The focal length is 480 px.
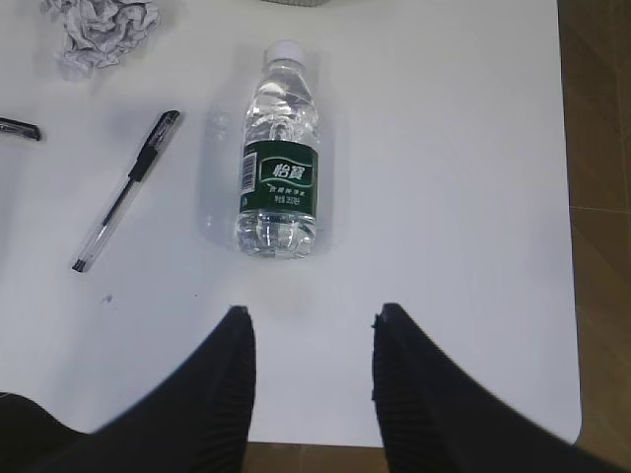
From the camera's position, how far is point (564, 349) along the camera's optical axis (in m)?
0.413

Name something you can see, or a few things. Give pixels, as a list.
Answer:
- water bottle [281,153]

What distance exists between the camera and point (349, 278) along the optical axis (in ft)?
1.330

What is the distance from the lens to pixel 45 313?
14.51 inches

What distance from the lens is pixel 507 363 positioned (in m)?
0.405

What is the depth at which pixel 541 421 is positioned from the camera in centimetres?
39.7

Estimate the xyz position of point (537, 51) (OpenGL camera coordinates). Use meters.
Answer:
(0.217, 0.164, -0.481)

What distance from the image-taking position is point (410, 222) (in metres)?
0.423

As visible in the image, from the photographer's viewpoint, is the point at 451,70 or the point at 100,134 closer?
the point at 100,134

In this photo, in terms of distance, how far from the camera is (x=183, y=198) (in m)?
0.402

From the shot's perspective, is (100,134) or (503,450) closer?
(503,450)

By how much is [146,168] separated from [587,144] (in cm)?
119.1

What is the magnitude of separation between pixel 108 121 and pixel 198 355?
36.7 cm

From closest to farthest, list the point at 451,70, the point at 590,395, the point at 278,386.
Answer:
1. the point at 278,386
2. the point at 451,70
3. the point at 590,395

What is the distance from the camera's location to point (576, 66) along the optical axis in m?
1.300

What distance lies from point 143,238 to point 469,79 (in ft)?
1.083

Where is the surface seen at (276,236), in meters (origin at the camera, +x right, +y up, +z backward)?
(-0.030, -0.014, -0.354)

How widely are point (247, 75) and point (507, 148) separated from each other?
247 millimetres
